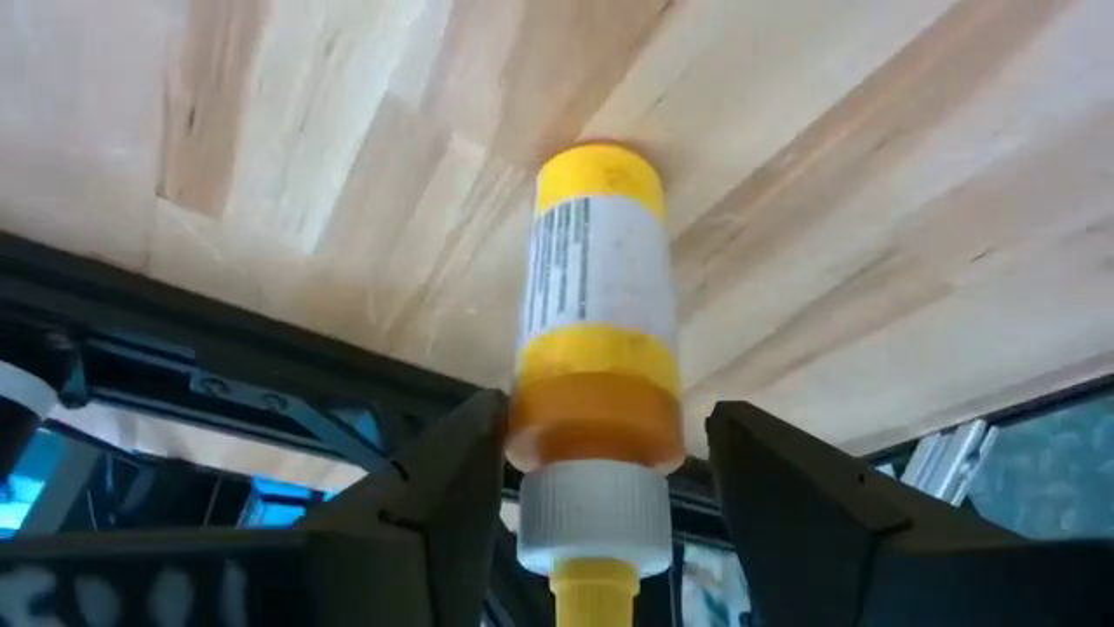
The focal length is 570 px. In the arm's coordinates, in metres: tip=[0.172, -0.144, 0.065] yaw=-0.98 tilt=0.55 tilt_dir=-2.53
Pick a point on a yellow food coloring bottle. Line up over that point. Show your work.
Yellow food coloring bottle: at (592, 296)
Spot straight below the gripper: (613, 417)
Gap right in the picture ≈ -0.004 m
Gap up in the picture ≈ 0.014 m
Picture right, in the arm's axes = (cos(yaw), sin(yaw)) = (cos(-0.98), sin(-0.98)) = (0.557, -0.830)
Picture up, in the arm's axes = (-sin(yaw), cos(yaw)) = (0.830, 0.557)
Move = gap right × picture right + gap up × picture up = -0.004 × (0.557, -0.830) + 0.014 × (0.830, 0.557) = (0.009, 0.011) m
Target = tip + move = (0.172, -0.144) + (0.009, 0.011) = (0.181, -0.133) m
Length of the move = √(0.009² + 0.011²) = 0.014 m
Lined up before moving (within 0.02 m)? 0.014 < 0.02, so yes
